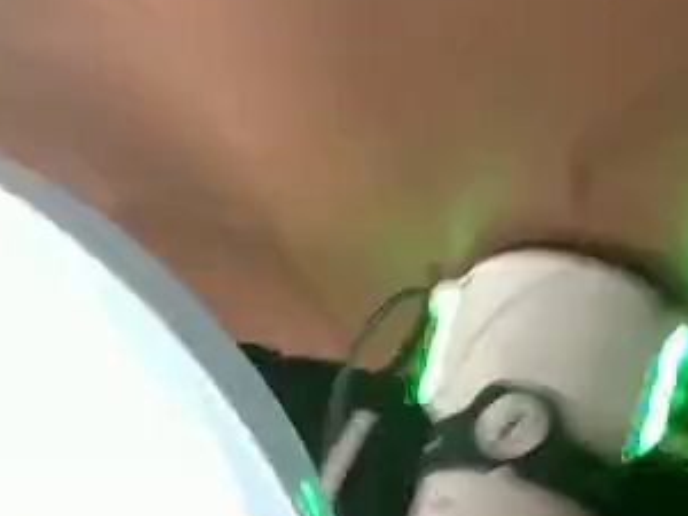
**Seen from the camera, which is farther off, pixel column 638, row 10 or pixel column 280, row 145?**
pixel column 280, row 145

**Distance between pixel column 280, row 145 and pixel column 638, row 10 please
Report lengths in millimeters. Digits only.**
247

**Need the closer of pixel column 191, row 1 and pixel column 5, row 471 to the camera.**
pixel column 5, row 471

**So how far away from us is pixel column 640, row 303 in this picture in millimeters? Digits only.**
520

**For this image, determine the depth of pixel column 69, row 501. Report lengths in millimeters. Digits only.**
172

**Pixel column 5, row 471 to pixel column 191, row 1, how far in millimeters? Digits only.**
347

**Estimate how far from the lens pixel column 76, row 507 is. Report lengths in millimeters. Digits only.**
172

